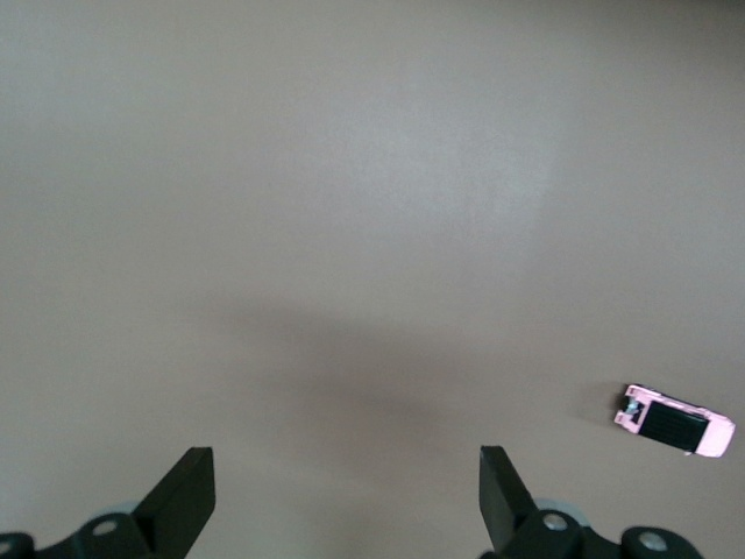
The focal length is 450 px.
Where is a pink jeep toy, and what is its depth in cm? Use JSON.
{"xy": [676, 420], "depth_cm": 50.7}
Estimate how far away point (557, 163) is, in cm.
51.0
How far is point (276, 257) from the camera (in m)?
0.545
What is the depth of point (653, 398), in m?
0.513
